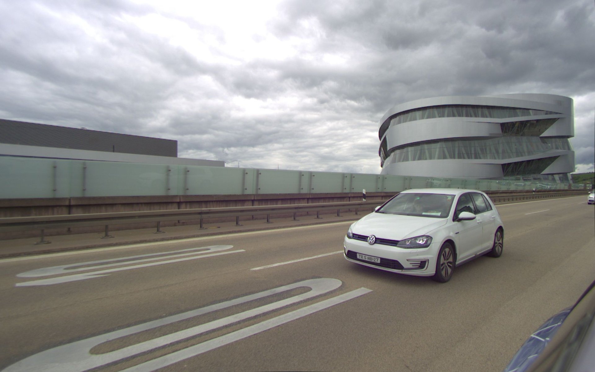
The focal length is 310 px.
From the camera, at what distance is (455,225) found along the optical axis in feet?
16.8

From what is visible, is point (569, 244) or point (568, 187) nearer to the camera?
point (569, 244)

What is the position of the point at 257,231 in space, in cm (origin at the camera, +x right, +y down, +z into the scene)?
(-115, 150, 984)

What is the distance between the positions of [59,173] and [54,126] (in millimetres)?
62895

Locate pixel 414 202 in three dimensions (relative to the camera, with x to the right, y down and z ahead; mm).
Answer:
(2833, 462, 7187)

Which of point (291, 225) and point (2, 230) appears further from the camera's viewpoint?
point (291, 225)

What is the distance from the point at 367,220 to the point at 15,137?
69149 mm

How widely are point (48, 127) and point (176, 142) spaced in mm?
24607

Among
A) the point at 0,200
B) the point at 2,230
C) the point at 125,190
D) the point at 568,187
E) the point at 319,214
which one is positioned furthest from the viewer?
the point at 568,187

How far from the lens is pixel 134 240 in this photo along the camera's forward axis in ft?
25.7

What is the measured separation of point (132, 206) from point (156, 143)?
223 feet

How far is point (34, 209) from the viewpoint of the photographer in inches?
316

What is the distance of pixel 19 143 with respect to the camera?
47.8m

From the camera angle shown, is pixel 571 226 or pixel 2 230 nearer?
pixel 2 230

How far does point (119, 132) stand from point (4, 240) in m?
66.2

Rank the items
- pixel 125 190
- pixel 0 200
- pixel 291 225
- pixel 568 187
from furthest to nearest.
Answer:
1. pixel 568 187
2. pixel 291 225
3. pixel 125 190
4. pixel 0 200

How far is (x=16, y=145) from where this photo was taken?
47.6 meters

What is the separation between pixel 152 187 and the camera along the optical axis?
9.90 m

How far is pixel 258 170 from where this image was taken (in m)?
12.5

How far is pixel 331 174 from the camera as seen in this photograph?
49.8ft

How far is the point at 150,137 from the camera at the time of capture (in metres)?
70.2

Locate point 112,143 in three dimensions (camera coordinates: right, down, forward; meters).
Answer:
(-37.89, -7.84, 64.30)

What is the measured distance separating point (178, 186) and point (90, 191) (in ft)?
8.35
